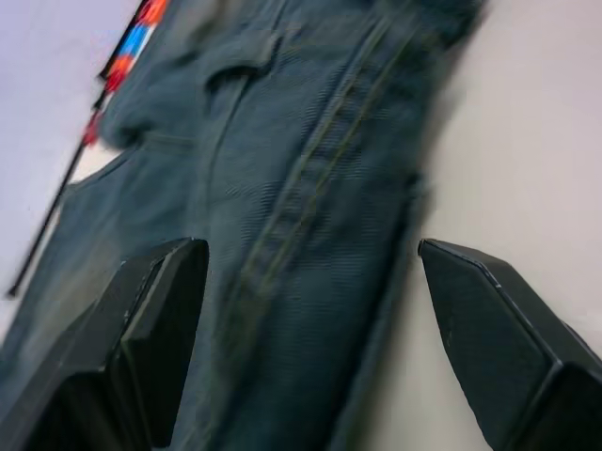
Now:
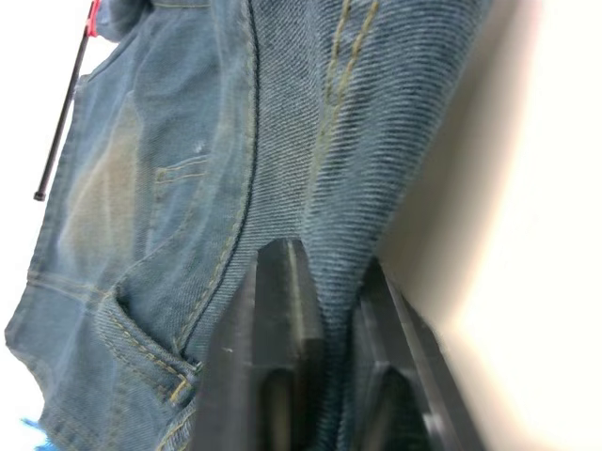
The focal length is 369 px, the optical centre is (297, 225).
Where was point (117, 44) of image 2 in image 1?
[117, 151]
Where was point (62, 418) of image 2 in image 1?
out of view
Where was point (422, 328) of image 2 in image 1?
on the gripper
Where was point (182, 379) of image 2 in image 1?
out of view
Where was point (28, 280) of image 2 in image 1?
out of view
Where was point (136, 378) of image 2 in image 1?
out of view
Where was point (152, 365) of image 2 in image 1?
out of view
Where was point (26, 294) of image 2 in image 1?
out of view
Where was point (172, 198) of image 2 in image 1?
hidden
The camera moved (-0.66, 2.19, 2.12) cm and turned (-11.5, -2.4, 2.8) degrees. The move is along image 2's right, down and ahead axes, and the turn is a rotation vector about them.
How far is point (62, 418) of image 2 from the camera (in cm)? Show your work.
In image 1: out of view, so can't triangulate
Estimated depth ≈ 18.1 cm
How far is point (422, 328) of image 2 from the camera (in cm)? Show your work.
In image 1: it moves with the camera, so can't triangulate
Estimated depth ≈ 6.0 cm
